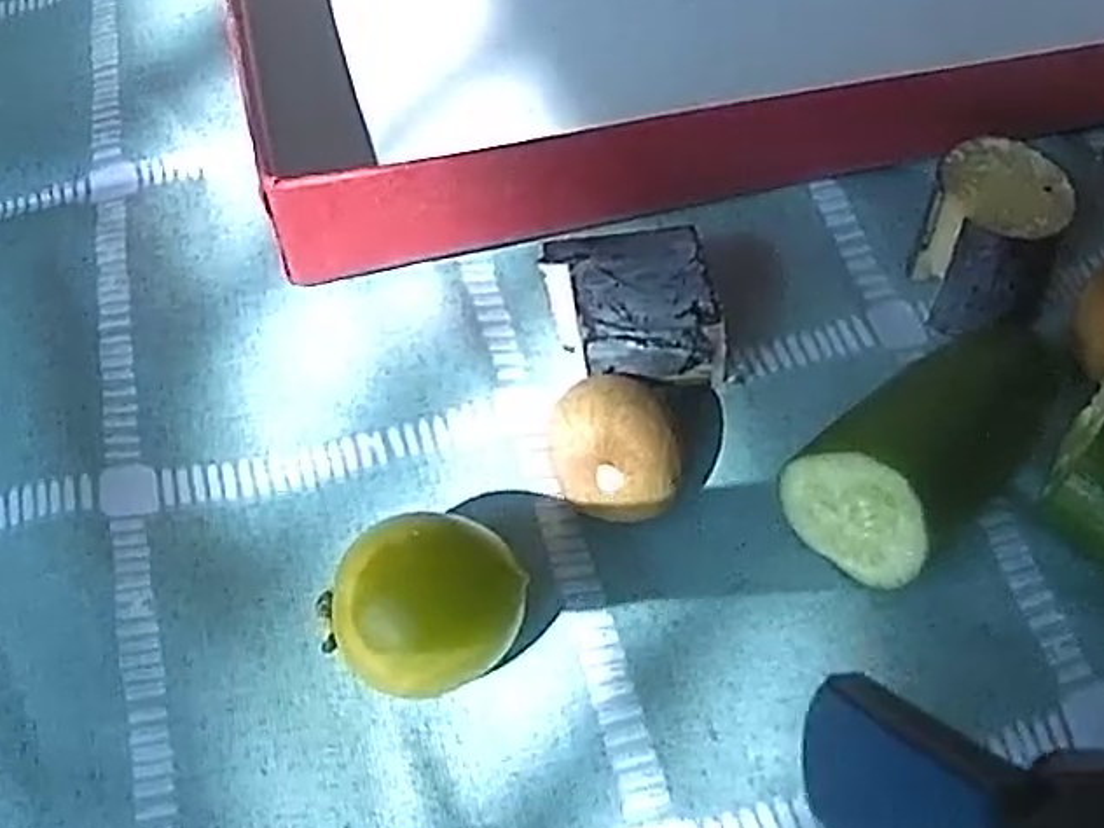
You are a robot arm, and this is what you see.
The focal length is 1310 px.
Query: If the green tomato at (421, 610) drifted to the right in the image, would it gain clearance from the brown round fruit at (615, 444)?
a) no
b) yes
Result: a
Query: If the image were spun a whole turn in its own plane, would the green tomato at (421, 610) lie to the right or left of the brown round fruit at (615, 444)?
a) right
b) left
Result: b
